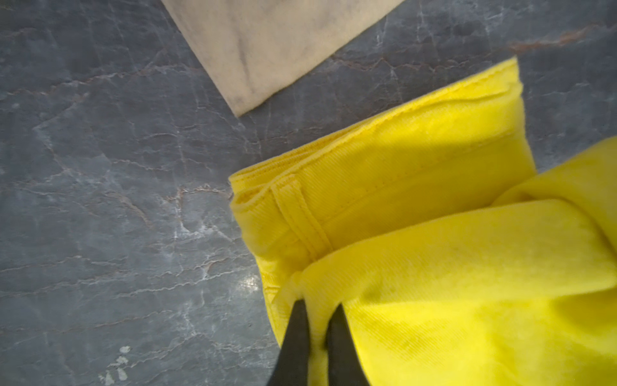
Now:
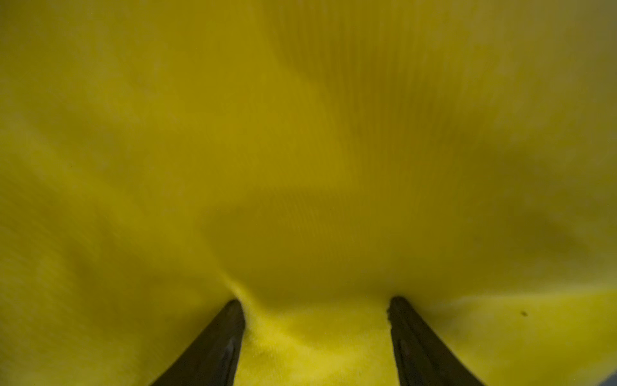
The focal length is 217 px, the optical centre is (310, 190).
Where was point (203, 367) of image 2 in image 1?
on the gripper
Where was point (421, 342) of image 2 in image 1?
on the gripper
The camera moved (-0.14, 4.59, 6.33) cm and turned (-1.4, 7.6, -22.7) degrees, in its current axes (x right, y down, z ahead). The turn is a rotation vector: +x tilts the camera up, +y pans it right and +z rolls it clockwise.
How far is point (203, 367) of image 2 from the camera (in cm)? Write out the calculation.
Same point in image 1: it moves with the camera, so can't triangulate
Depth by eye ≈ 6.3 cm
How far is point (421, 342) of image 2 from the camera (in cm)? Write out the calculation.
Same point in image 1: it moves with the camera, so can't triangulate
Depth by eye ≈ 7.0 cm
